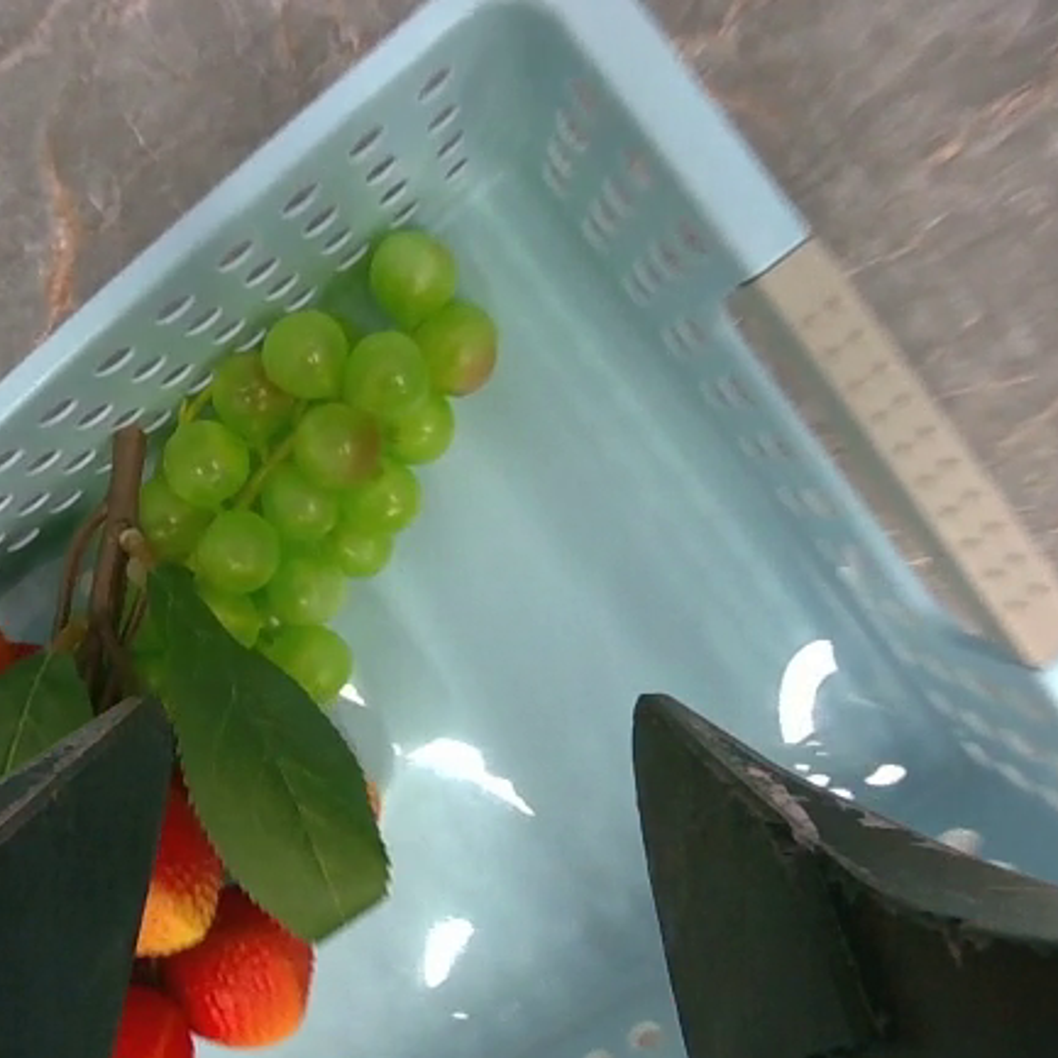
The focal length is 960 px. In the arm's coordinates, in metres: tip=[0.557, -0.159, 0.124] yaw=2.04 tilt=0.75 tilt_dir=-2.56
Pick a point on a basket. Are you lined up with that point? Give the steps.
Basket: at (636, 526)
Spot straight below the gripper: (442, 607)
Error right in the image ≈ 0.049 m
Error up in the image ≈ 0.021 m
Image right, in the arm's axes = (cos(yaw), sin(yaw)) = (cos(2.04), sin(2.04)) = (-0.452, 0.892)
Image up, in the arm's axes = (-sin(yaw), cos(yaw)) = (-0.892, -0.452)
Move = error right * image right + error up * image up = 0.049 * (-0.452, 0.892) + 0.021 * (-0.892, -0.452) = (-0.041, 0.034) m
New position = tip + move = (0.557, -0.159) + (-0.041, 0.034) = (0.516, -0.125) m
Distance to move = sqrt((-0.041)^2 + 0.034^2) = 0.053 m
Lined up (within 0.02 m)? 0.053 >= 0.02, so no
